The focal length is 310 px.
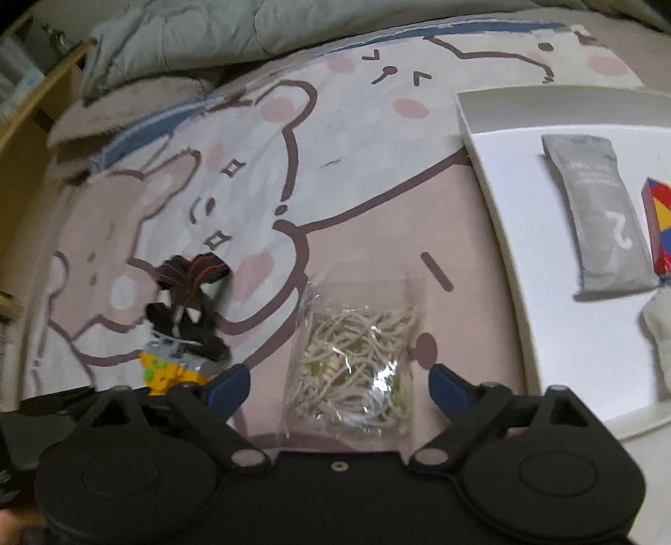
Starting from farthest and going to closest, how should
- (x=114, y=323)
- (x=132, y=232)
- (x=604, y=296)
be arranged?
(x=132, y=232) > (x=114, y=323) > (x=604, y=296)

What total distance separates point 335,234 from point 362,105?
0.172 meters

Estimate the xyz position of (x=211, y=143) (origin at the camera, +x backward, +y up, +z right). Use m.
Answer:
(-0.377, 0.207, -0.183)

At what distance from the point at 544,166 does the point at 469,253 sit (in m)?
0.115

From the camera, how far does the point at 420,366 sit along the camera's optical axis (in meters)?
0.190

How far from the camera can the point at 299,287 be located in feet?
0.794

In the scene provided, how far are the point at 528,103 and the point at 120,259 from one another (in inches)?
20.42

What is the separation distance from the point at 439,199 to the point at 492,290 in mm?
87

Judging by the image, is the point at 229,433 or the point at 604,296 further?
the point at 604,296

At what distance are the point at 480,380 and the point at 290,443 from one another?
13.1cm

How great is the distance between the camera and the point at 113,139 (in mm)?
459

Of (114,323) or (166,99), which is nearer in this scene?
(114,323)

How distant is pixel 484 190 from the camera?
206mm

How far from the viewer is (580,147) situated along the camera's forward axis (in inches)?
7.22

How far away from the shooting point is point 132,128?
1.462 ft

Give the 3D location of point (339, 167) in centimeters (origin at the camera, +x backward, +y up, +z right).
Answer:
(-28.5, 11.9, -0.3)

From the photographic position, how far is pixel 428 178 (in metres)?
0.247

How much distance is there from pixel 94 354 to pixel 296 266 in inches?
11.62

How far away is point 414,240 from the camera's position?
0.227 m

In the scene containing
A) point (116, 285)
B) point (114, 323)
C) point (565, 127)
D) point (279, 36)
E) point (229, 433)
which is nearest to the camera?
point (229, 433)

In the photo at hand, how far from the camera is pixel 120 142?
455 millimetres

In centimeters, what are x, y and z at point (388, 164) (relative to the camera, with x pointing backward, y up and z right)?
(-26.7, 11.6, 4.2)

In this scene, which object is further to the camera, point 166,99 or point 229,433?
point 166,99
